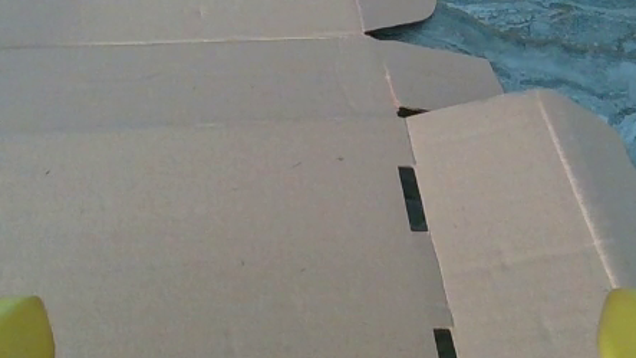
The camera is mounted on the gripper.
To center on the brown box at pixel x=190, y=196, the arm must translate left.
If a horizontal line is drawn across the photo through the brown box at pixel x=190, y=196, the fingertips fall below it.
